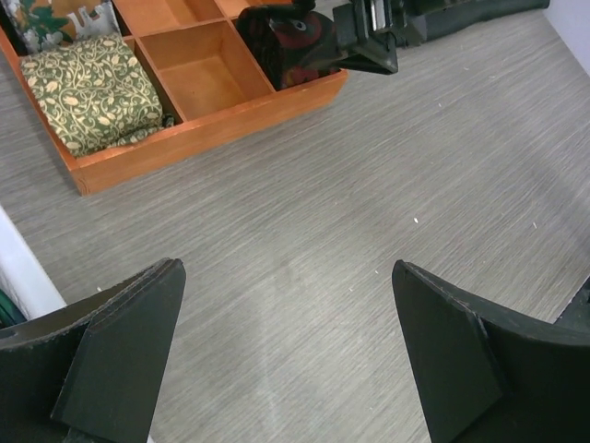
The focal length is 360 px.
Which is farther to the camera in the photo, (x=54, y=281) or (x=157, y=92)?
(x=157, y=92)

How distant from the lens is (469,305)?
94 mm

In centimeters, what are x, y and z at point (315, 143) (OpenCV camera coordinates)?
(2.0, -8.2, 37.3)

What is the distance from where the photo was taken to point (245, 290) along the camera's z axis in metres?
0.301

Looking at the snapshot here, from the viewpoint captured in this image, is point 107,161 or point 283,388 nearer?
point 107,161

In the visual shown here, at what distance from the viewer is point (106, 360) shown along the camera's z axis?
8.8 centimetres

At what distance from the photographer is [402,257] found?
36.7 cm

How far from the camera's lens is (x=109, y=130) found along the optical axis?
0.236 m

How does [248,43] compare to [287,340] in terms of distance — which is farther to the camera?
[248,43]

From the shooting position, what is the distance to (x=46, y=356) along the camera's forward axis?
0.066 metres

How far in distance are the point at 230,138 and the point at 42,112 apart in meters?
0.149

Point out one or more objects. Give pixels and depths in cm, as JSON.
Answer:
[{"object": "green-print roll", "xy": [88, 92], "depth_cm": 22.7}]

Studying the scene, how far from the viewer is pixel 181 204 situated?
304 mm

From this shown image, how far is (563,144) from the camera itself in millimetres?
533

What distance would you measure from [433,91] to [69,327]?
1.598 ft

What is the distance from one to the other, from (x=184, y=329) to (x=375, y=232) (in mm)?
201

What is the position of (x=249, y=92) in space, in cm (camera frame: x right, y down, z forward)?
(-4.4, -12.5, 34.4)

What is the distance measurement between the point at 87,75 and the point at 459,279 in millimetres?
379
